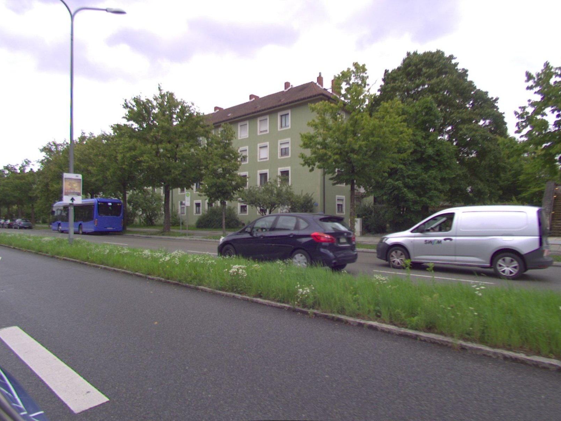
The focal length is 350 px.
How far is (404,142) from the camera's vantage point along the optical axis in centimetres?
1693

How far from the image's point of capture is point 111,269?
933cm

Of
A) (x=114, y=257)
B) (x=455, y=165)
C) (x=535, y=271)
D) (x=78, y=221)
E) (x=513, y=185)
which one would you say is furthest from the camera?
(x=513, y=185)

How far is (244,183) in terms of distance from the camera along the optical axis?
25.7 meters

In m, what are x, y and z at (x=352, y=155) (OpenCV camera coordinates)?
(3.20, -2.37, 15.40)

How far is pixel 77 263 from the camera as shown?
35.3ft

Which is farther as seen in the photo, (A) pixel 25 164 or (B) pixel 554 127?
(A) pixel 25 164

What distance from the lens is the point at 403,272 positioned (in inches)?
378

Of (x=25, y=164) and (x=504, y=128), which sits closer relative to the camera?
(x=504, y=128)

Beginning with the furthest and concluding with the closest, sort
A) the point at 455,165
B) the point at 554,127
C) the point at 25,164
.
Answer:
the point at 25,164, the point at 455,165, the point at 554,127

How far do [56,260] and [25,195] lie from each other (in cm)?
5498

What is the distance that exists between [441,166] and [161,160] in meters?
22.4

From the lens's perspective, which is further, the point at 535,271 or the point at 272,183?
the point at 272,183

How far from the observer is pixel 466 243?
8.95 metres

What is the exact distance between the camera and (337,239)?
778 cm

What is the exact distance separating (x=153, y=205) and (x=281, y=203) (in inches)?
994

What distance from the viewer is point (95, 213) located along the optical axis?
103ft

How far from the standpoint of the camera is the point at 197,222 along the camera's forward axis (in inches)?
1835

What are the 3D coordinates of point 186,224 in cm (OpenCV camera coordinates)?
(-1253, 183, 4680)

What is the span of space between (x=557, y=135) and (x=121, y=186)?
34.8 meters

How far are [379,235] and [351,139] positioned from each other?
29.2ft

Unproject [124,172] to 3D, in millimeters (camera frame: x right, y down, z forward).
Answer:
(-13948, -3293, 31455)

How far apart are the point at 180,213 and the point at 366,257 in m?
45.2
